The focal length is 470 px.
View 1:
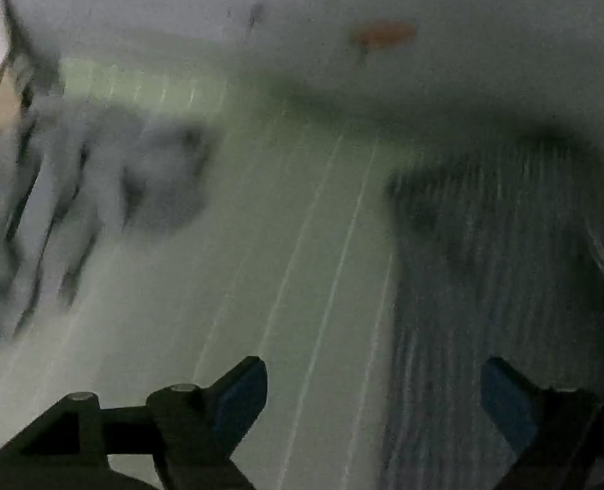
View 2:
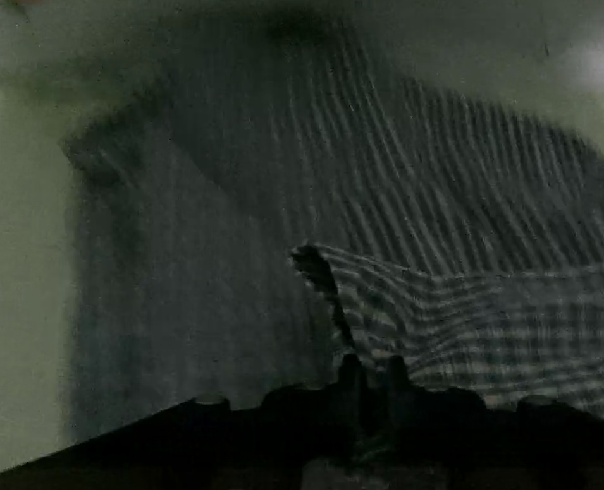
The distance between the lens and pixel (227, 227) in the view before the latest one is 0.400 m.
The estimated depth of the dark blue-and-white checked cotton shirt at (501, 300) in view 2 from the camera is 0.214 m.
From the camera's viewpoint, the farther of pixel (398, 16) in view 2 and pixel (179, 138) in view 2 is pixel (398, 16) in view 2.
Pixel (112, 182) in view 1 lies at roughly 0.387 m from the camera.
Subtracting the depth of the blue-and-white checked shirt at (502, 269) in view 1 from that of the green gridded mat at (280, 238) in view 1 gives 0.061 m.
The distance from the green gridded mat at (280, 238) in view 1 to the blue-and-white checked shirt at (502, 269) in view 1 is 0.179 m.
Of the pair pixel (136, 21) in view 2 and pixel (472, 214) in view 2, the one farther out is pixel (136, 21) in view 2.
